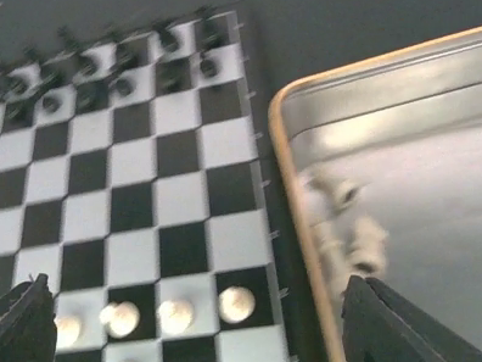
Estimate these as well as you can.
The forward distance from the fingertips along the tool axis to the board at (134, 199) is 0.179 meters.
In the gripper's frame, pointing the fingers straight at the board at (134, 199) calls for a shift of 0.037 meters to the left and 0.092 meters down.
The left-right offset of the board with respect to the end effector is 0.037 meters to the left.
